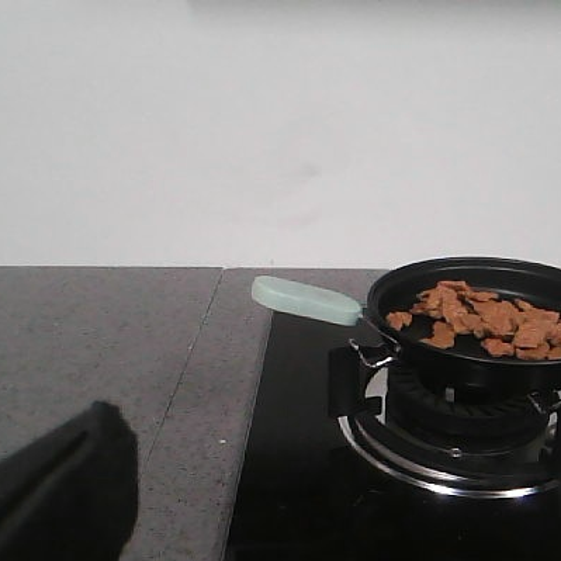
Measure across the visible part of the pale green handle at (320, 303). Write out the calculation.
Physical size ≈ 6.3 cm
Opposite edges: (251, 288), (360, 313)
Apparent size = √((360 - 251)² + (313 - 288)²) = 112 px
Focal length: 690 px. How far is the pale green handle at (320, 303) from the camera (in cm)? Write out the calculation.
Distance from the camera = focal length · physical size / apparent size = 690 · 6.3 / 112 = 38.8 cm
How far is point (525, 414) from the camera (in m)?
0.423
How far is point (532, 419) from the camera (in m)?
0.426
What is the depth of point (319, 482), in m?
0.413
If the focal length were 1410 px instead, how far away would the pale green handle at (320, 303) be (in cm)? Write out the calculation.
Distance from the camera = focal length · physical size / apparent size = 1410 · 6.3 / 112 = 79.3 cm
